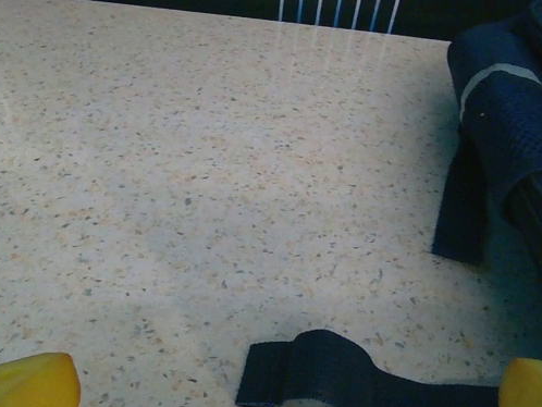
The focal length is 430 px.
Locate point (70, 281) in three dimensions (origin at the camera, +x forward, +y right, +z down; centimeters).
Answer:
(19.1, -9.0, 3.5)

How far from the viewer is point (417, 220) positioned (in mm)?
236

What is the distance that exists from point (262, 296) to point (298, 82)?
19.5 cm

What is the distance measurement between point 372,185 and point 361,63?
15.3cm

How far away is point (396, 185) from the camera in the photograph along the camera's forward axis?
10.02 inches

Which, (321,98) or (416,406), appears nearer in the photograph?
(416,406)

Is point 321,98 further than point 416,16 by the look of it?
No

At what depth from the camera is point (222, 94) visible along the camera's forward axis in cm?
30.9

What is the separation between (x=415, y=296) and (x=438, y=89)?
20.7 centimetres

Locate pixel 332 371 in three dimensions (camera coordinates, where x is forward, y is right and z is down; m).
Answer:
(0.146, 0.022, 0.060)

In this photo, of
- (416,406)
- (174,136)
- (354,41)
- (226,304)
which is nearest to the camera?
(416,406)

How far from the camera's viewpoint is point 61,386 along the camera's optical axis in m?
0.088

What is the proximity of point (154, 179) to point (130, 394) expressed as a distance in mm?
121

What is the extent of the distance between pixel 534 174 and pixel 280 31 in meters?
0.285

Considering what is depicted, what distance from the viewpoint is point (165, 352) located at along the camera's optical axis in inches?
6.72

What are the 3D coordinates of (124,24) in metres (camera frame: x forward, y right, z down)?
(0.375, -0.126, -0.154)

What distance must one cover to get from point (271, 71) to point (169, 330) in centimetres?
23.0

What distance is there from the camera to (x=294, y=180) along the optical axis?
9.87 inches

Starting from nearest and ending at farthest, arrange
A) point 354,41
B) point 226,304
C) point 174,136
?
point 226,304, point 174,136, point 354,41

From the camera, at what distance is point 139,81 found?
0.313 metres

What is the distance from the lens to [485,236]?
231 mm

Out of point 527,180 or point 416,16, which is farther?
point 416,16

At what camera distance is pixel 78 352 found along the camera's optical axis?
6.61 inches
